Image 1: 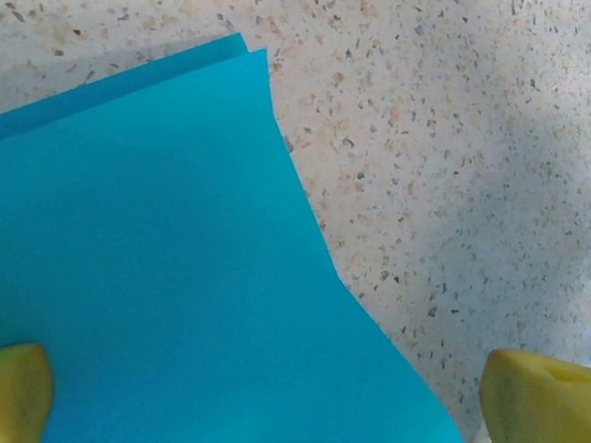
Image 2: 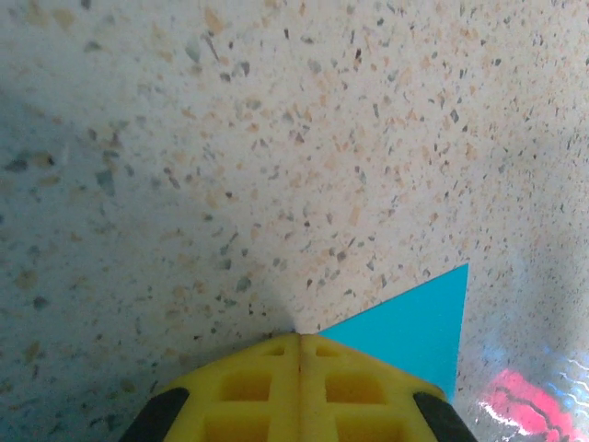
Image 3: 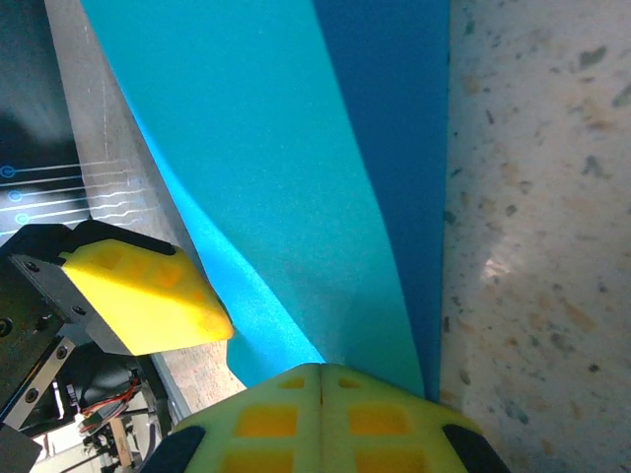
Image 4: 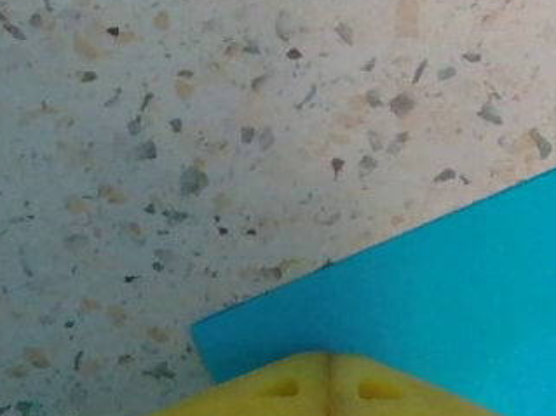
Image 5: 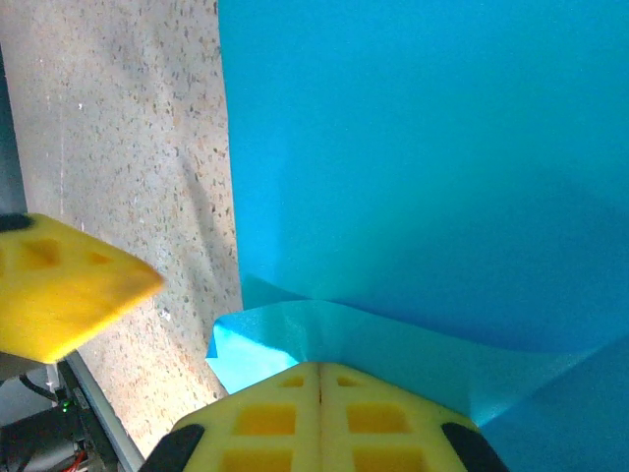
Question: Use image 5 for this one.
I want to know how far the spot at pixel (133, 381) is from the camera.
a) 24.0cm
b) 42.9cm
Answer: a

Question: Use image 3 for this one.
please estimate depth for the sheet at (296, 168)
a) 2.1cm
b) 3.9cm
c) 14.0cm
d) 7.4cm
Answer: d

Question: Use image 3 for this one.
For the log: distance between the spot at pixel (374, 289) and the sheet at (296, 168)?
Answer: 2.7cm

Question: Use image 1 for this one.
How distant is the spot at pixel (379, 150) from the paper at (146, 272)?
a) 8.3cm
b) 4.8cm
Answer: a

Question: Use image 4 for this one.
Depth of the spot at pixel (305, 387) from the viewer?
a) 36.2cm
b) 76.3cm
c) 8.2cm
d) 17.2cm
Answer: c

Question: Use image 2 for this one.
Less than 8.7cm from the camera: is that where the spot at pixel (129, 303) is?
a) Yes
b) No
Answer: a

